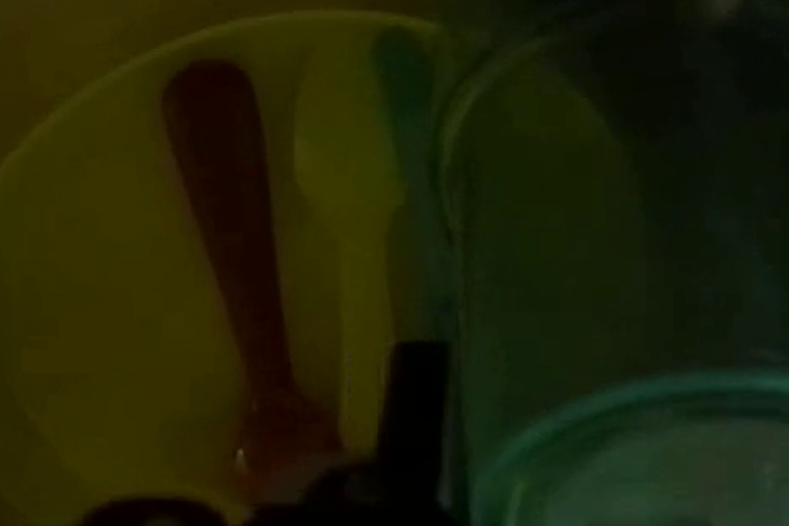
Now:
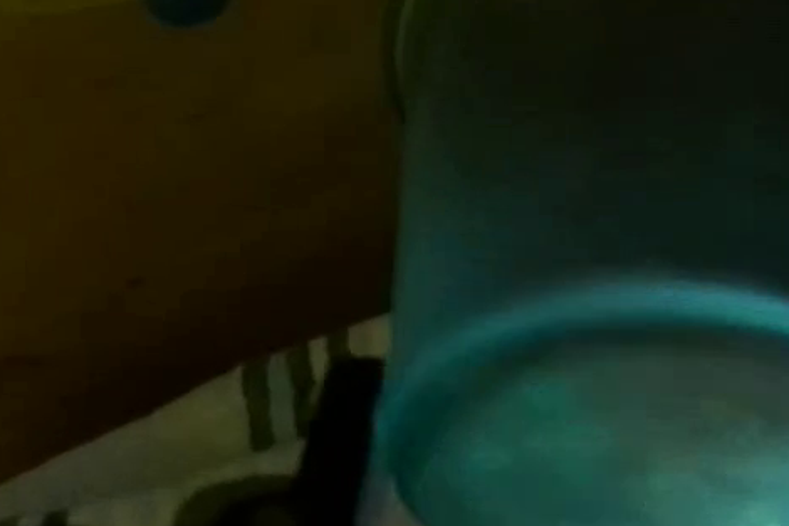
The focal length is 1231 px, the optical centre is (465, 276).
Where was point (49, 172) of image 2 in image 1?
out of view
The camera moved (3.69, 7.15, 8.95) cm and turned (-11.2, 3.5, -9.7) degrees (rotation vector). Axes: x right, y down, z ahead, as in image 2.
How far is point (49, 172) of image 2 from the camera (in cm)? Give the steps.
Same point in image 1: out of view, so can't triangulate
Depth by eye ~ 36.0 cm
